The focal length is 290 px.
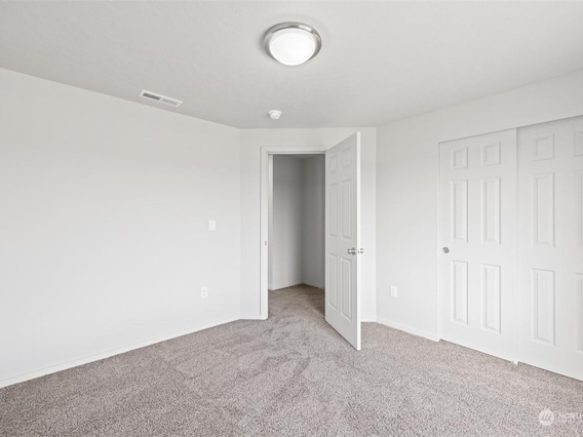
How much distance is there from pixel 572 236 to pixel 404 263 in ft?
4.45

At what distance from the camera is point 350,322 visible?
280 cm

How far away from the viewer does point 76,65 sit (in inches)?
79.6

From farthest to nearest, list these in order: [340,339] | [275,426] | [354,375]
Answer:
[340,339], [354,375], [275,426]

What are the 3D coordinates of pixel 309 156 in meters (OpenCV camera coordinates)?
(0.31, -1.07, 5.01)

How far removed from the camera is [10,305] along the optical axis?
210 cm

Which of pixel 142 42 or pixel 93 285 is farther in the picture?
pixel 93 285

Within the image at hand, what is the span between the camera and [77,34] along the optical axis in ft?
5.53

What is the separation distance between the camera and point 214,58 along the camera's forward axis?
195 centimetres

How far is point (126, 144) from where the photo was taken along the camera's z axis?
2651 mm

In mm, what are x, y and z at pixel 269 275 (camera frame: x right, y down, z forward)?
(-371, 957, 4881)

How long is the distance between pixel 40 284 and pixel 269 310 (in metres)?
2.37

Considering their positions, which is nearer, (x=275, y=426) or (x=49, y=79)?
(x=275, y=426)

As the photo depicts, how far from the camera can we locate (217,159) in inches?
130

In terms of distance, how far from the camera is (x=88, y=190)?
8.00 ft

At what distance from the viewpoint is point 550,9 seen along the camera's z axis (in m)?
1.50

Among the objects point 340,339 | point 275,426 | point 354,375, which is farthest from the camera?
point 340,339

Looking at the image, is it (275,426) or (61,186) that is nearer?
(275,426)

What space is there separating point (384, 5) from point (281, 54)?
1.98ft

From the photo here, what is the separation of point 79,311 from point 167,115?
6.36 ft

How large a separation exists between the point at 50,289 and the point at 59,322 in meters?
0.27

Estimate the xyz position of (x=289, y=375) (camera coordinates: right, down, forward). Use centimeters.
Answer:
(-1, 120, 222)

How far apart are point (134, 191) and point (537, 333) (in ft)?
12.1
